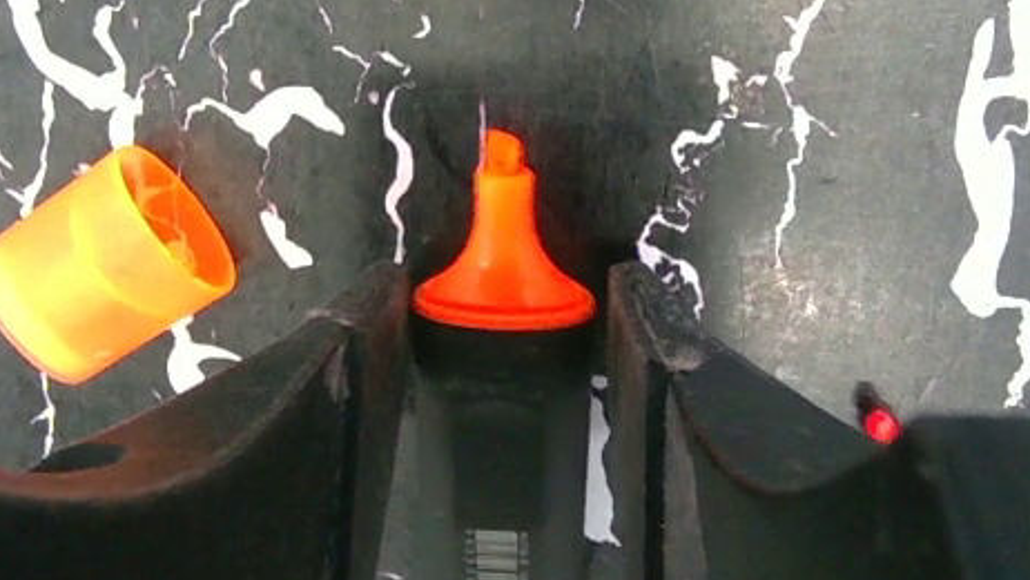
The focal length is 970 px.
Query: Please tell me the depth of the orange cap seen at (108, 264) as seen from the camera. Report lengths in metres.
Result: roughly 0.140 m
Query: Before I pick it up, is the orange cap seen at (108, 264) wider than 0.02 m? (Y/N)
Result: Y
